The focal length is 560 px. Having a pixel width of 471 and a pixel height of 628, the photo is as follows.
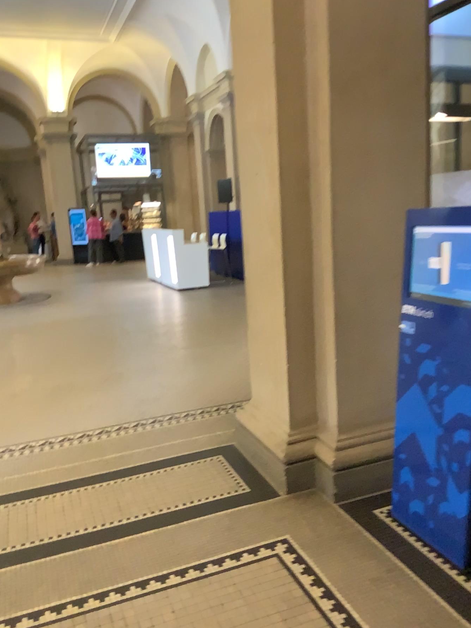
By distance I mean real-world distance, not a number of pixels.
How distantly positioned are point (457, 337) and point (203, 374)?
9.88 ft

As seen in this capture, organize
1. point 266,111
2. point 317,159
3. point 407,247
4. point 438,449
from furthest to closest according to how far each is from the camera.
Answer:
1. point 266,111
2. point 317,159
3. point 407,247
4. point 438,449

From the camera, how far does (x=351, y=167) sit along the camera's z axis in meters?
2.66

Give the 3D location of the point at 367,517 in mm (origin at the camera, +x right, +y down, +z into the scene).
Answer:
(614, 949, 2603)

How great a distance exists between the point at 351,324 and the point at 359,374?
10.5 inches

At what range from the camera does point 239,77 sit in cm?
290

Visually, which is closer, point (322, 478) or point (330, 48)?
point (330, 48)

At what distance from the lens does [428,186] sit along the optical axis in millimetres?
2915

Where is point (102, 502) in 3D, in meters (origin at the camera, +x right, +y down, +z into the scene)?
(-0.69, 0.97, 2.91)

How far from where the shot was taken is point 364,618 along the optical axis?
6.45 ft

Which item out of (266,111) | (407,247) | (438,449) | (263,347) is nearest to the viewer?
(438,449)

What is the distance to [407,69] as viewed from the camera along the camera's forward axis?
2668 mm

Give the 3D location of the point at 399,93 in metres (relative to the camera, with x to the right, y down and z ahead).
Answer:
(0.78, -1.05, 2.67)

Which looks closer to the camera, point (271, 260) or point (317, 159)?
point (317, 159)

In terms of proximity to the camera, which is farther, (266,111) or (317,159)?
(266,111)

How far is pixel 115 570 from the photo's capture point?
231 centimetres

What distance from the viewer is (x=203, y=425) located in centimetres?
386

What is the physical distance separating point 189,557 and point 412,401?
116 cm

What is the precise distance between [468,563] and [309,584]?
2.04 ft

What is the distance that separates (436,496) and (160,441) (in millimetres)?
1874

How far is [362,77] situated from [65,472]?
104 inches

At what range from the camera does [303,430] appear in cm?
291

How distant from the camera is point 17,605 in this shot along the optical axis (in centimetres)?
215
